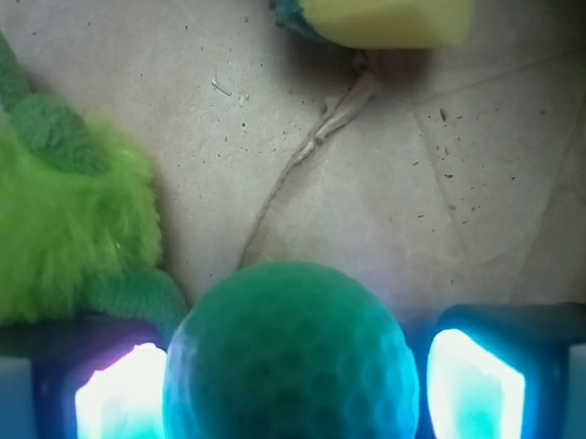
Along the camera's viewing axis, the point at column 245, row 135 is 0.085 m out.
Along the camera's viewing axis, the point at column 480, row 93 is 0.083 m out.
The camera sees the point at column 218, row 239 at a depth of 0.086 m.
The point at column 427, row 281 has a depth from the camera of 0.086 m.
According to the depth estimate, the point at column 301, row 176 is 0.086 m from the camera.
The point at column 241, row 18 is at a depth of 0.083 m.
